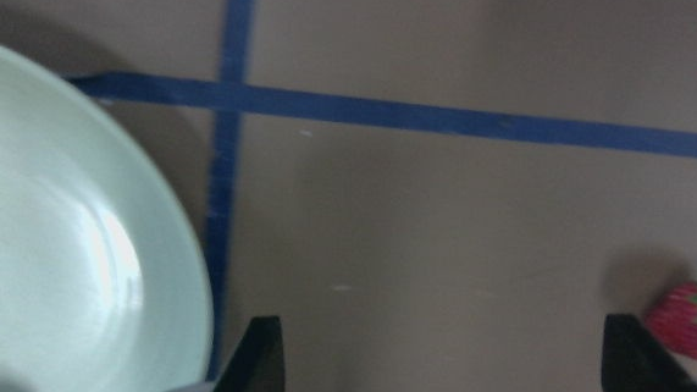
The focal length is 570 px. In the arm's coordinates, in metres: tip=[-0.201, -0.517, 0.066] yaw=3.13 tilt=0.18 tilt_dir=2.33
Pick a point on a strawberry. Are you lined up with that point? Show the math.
Strawberry: at (696, 319)
Spot straight below the gripper: (412, 240)
Error right in the image ≈ 0.120 m
Error up in the image ≈ -0.042 m
Image right, in the arm's axes = (cos(yaw), sin(yaw)) = (cos(3.13), sin(3.13)) = (-1.000, 0.012)
Image up, in the arm's axes = (-sin(yaw), cos(yaw)) = (-0.012, -1.000)
Move = error right × image right + error up × image up = 0.120 × (-1.000, 0.012) + (-0.042) × (-0.012, -1.000) = (-0.119, 0.043) m
Target = tip + move = (-0.201, -0.517) + (-0.119, 0.043) = (-0.320, -0.474) m
Length of the move = √((-0.119)² + 0.043²) = 0.127 m
Lined up (within 0.02 m)? 0.127 ≥ 0.02, so no
